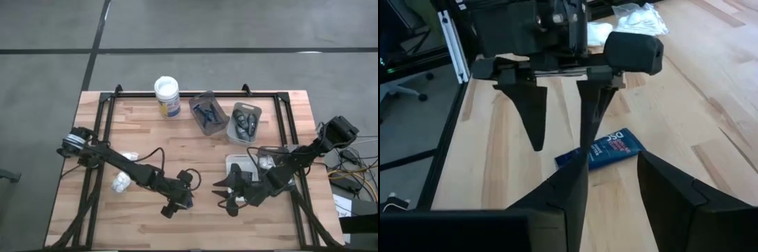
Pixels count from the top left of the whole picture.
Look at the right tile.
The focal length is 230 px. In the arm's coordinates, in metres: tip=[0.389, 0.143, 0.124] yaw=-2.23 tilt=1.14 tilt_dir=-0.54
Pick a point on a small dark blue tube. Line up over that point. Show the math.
Small dark blue tube: pixel (600, 150)
Where the gripper would land: (645, 246)
Error right in the picture ≈ -0.035 m
Error up in the picture ≈ 0.098 m
Picture right, in the arm's axes = (cos(yaw), sin(yaw)) = (cos(-2.23), sin(-2.23)) = (-0.612, -0.790)
Picture up, in the arm's axes = (-sin(yaw), cos(yaw)) = (0.790, -0.612)
Move = error right × picture right + error up × picture up = -0.035 × (-0.612, -0.790) + 0.098 × (0.790, -0.612) = (0.099, -0.032) m
New position = tip + move = (0.389, 0.143) + (0.099, -0.032) = (0.488, 0.111) m
Length of the move = √(0.099² + (-0.032)²) = 0.104 m
Lined up to begin with (within 0.02 m)? 0.104 ≥ 0.02, so no
